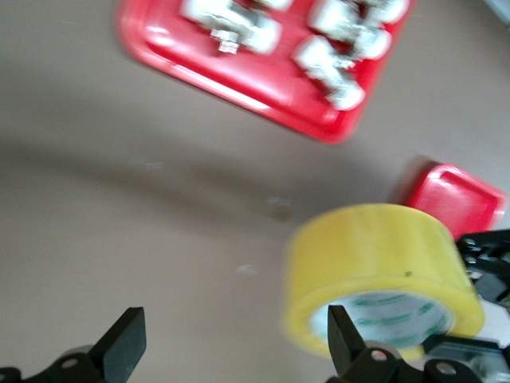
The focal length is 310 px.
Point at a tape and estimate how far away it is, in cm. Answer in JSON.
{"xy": [383, 261], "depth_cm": 25.3}
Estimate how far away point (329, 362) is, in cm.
72.6
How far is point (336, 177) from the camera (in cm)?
53.5
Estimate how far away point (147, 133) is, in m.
0.40
